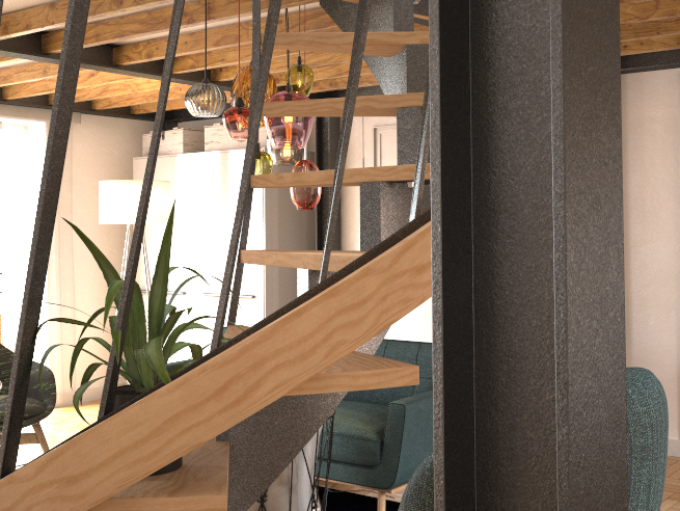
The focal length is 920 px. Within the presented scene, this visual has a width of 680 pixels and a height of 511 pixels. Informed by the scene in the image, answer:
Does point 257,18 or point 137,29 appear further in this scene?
point 137,29

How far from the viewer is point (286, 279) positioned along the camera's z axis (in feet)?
23.1

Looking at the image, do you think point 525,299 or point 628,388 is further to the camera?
point 628,388

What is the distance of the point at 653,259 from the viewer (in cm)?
559

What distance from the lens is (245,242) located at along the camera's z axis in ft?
9.32

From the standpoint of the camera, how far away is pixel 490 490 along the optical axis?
35.3 inches

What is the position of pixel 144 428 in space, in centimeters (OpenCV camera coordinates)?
(-37, 33, 181)

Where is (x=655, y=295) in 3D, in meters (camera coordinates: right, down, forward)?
(1.94, 0.25, 5.59)

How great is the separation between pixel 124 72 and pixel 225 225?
1.82m

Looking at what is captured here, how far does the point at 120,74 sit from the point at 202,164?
167 cm

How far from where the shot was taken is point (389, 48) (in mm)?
2945

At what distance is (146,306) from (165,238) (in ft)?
19.1

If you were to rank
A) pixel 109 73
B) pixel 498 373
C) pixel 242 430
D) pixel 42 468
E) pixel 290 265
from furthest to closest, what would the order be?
1. pixel 109 73
2. pixel 290 265
3. pixel 242 430
4. pixel 42 468
5. pixel 498 373

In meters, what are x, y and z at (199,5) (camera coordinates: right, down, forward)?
(-0.66, -1.18, 4.34)

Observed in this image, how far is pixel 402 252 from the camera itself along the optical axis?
1.90 m

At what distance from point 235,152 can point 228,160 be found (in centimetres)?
9

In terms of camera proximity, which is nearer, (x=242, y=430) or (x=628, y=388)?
(x=242, y=430)

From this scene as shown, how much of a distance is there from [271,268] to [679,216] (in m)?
2.96

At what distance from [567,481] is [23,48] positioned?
485cm

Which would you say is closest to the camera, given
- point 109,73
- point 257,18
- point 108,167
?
point 257,18

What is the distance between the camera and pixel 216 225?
282 inches

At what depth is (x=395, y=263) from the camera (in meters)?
1.90

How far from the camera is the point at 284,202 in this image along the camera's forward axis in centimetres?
701
